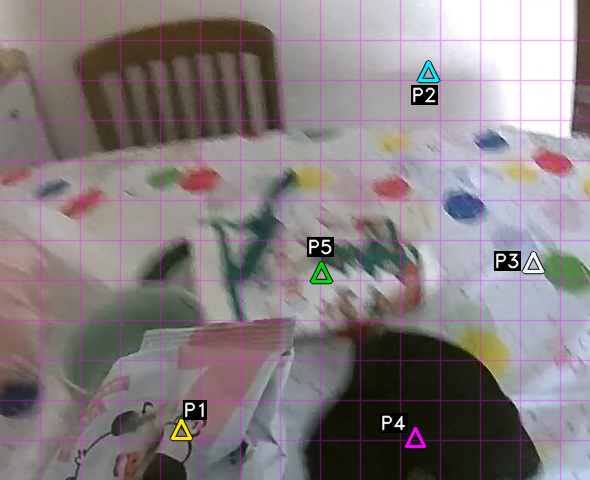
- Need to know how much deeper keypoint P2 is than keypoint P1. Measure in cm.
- roughly 113.0 cm
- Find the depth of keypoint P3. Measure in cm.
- roughly 42.7 cm
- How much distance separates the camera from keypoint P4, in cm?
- roughly 27.3 cm
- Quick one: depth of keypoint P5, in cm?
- roughly 37.2 cm
